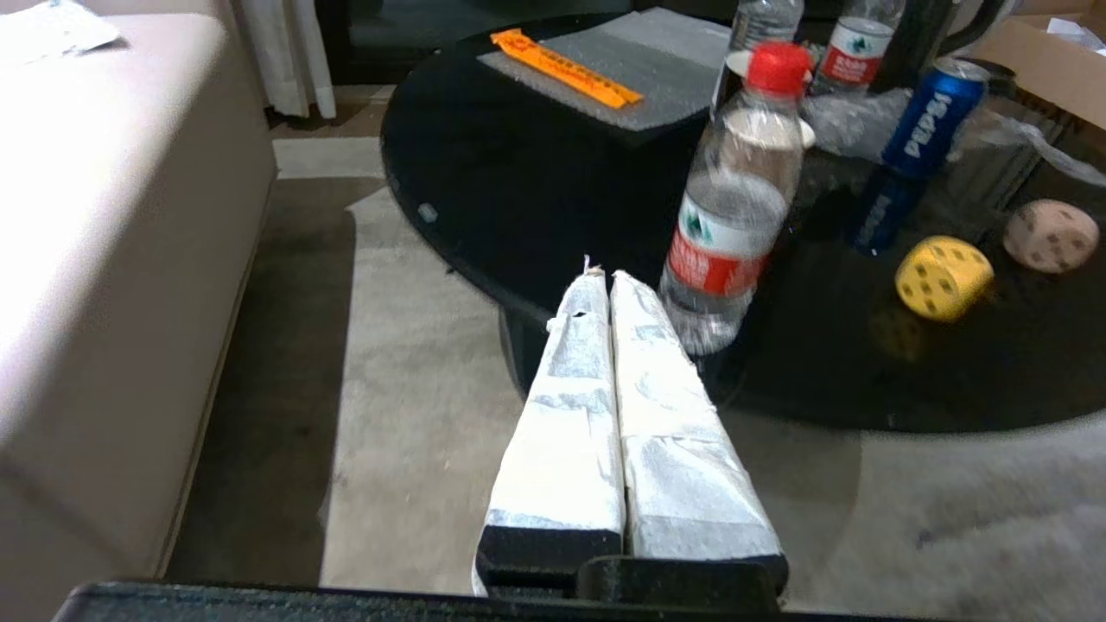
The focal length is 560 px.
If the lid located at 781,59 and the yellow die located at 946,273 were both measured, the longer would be the yellow die.
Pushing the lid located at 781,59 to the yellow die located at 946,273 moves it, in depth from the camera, farther
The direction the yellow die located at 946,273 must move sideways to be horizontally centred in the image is left.
